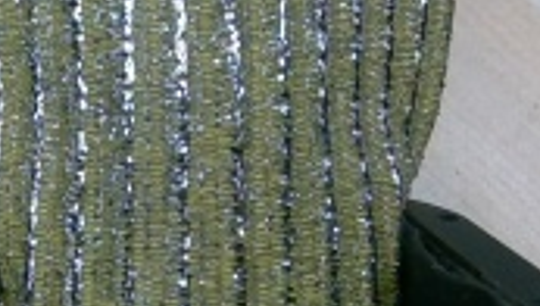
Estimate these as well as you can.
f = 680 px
how far away is point column 179, row 110 from the camera in this shot
=> Approximately 77 millimetres
Estimate the distance from the camera to point column 73, row 117.
=> Approximately 77 millimetres
how far away is the shiny sponge at column 163, row 138 from the camera in this shot
=> Approximately 77 millimetres
please estimate depth for point column 363, row 29
=> Approximately 86 millimetres
Compute the depth of point column 429, row 29 in camera coordinates.
=> Approximately 92 millimetres
Less than 200 millimetres from the camera: is that where point column 407, row 304 is?
=> Yes
Depth to point column 51, row 185, please.
=> Approximately 77 millimetres
